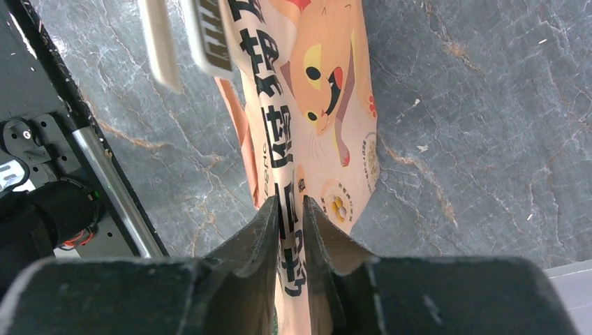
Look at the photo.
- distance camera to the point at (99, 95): 31.6 cm
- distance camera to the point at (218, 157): 32.8 cm
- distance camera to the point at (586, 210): 31.6 cm
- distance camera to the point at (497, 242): 33.5 cm
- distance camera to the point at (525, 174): 30.9 cm
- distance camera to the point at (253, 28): 12.2 cm
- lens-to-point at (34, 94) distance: 31.9 cm
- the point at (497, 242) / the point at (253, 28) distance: 35.4 cm
